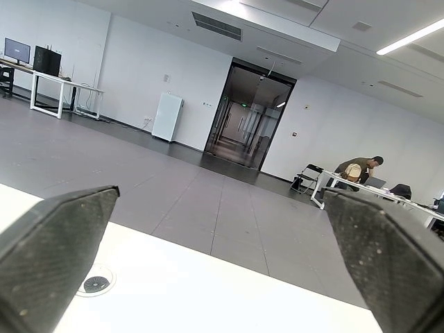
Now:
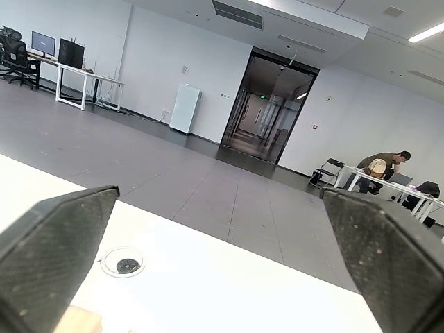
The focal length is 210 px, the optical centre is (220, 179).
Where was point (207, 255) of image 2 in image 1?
[181, 268]
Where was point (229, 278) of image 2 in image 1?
[204, 290]
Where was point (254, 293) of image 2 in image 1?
[228, 303]
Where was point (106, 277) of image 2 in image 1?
hidden
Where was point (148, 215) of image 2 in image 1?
[122, 229]
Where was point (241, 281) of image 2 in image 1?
[215, 292]
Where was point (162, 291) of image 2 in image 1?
[133, 308]
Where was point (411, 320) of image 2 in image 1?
on the gripper
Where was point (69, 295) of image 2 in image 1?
on the gripper
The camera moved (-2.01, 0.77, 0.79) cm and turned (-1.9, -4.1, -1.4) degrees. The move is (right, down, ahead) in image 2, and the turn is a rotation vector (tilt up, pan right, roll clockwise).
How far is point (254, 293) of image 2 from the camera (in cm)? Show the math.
In image 1: (228, 303)
Lens distortion: small
With the camera's turn undone = (228, 303) rotated by (1.9, 4.1, 1.4) degrees = (240, 295)
Disparity in x = 240 - 254 = -14 px
Pixels from centre = 240 - 220 = 20 px
Depth = (focal length × move right - pixels from centre × move ahead) / disparity = (210 × (-2.01) - 20 × 0.79) / (-14) = (-422.1 - 15.8) / (-14) = -437.9 / (-14) = 31.3 cm
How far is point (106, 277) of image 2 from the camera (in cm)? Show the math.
In image 1: hidden, so can't triangulate
Estimated depth ≈ 26.1 cm
